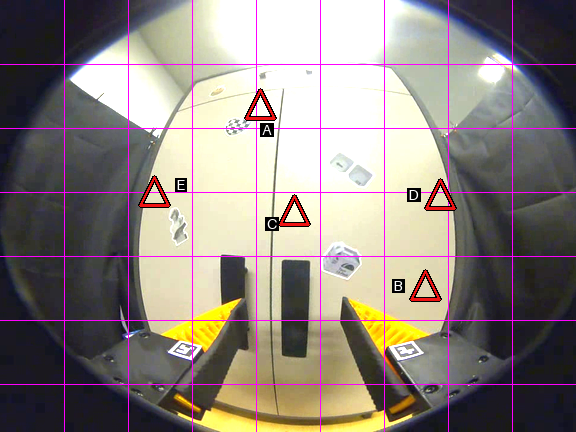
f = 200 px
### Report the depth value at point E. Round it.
approximately 0.28 m

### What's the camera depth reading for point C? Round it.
approximately 0.23 m

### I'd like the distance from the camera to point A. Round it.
approximately 0.29 m

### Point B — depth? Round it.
approximately 0.18 m

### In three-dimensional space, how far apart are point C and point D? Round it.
approximately 0.21 m

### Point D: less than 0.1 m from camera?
no

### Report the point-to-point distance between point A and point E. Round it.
approximately 0.26 m

